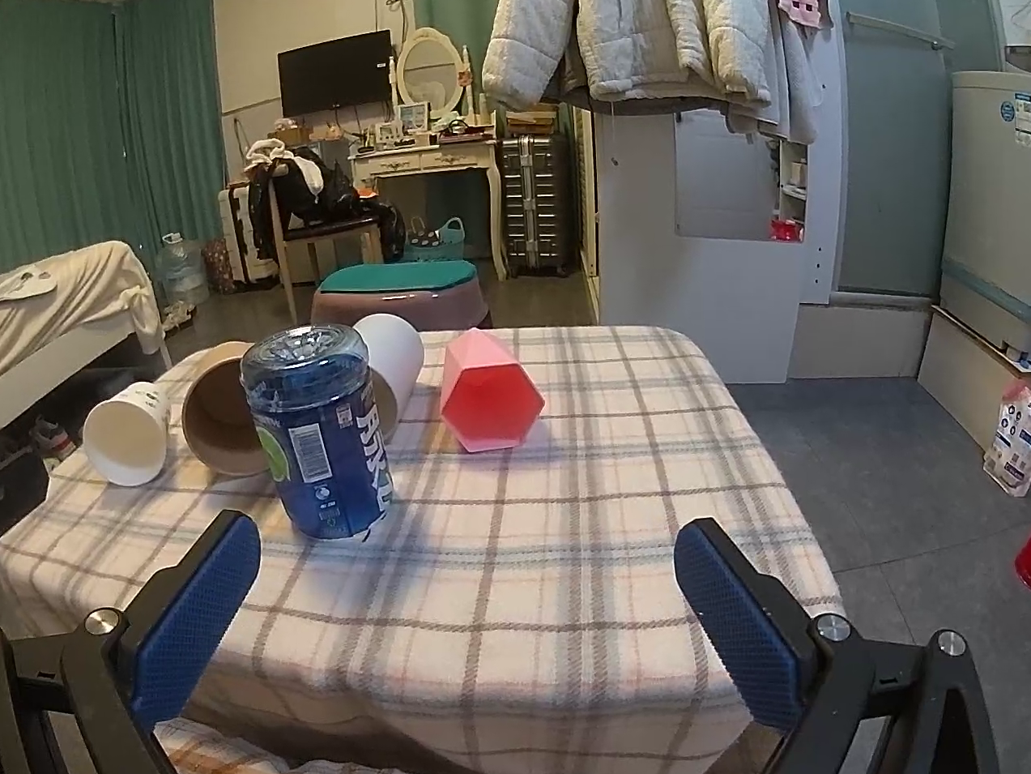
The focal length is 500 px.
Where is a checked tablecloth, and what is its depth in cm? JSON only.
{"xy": [551, 518], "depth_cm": 27.3}
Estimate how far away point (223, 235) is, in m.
3.019
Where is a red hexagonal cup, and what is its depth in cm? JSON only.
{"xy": [491, 400], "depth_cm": 32.4}
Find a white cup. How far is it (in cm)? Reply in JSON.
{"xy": [130, 433], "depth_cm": 31.6}
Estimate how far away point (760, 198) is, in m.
1.256
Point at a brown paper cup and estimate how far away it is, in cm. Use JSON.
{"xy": [219, 416], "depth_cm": 37.2}
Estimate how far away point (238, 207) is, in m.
2.608
